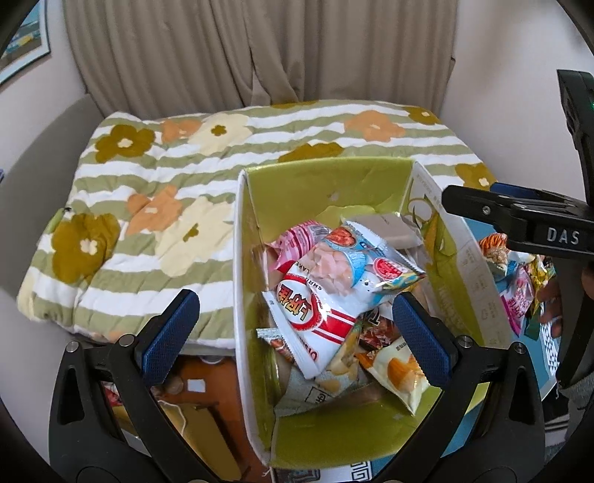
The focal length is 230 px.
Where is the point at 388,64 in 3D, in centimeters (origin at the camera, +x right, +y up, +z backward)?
(54.0, 97.8, -100.4)

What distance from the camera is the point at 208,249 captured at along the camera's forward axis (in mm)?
588

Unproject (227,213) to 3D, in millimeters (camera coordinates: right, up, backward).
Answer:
(-208, 51, -665)

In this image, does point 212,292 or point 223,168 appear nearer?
point 212,292

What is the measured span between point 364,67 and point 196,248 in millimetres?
1260

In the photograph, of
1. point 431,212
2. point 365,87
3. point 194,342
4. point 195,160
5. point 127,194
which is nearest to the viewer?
point 431,212

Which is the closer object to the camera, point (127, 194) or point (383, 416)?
point (383, 416)

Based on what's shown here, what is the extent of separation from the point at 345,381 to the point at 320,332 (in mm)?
71

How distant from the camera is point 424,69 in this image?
3.351 feet

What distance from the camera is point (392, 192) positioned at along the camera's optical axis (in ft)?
1.162

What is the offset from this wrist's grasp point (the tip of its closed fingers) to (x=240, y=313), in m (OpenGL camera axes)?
(-0.047, -0.035, -0.048)

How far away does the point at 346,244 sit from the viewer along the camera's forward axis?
20.7 cm

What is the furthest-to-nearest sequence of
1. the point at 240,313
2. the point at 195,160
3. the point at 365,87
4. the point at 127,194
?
the point at 365,87 > the point at 195,160 > the point at 127,194 > the point at 240,313

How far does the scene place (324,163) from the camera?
305mm

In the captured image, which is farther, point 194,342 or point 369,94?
point 369,94

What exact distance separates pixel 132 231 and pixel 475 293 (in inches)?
33.85

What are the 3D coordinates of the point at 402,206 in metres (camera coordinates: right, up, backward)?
(0.184, 0.041, -0.368)

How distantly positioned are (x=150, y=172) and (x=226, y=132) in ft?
1.250

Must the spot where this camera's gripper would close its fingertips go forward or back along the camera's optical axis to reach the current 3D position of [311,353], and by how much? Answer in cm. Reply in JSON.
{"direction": "forward", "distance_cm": 4.1}

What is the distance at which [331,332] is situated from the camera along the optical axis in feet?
0.570

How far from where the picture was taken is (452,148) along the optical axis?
0.886m

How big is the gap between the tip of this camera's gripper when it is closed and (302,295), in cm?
6.7

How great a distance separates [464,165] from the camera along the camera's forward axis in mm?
802

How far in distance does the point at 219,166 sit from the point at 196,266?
0.428 metres

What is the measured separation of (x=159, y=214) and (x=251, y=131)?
55.2 cm

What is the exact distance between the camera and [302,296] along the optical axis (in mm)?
194

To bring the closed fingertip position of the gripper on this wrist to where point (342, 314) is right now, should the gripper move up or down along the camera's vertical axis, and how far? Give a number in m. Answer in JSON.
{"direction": "down", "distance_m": 0.033}
